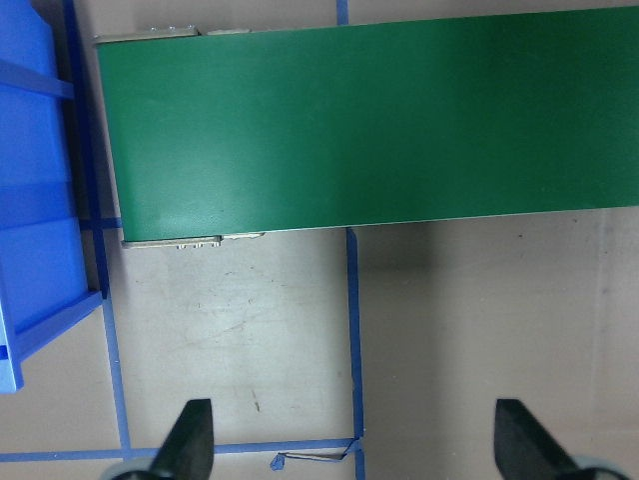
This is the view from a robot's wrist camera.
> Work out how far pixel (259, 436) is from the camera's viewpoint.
Looking through the camera, pixel (259, 436) is about 47cm away.
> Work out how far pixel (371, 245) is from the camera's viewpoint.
Looking through the camera, pixel (371, 245) is about 44cm away.
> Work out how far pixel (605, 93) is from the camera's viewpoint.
Looking through the camera, pixel (605, 93) is about 35cm away.
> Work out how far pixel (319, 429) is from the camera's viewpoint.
Looking through the camera, pixel (319, 429) is about 47cm away.
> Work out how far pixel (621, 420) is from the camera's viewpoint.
Looking through the camera, pixel (621, 420) is about 47cm away.
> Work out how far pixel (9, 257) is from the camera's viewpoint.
Looking through the camera, pixel (9, 257) is about 33cm away.
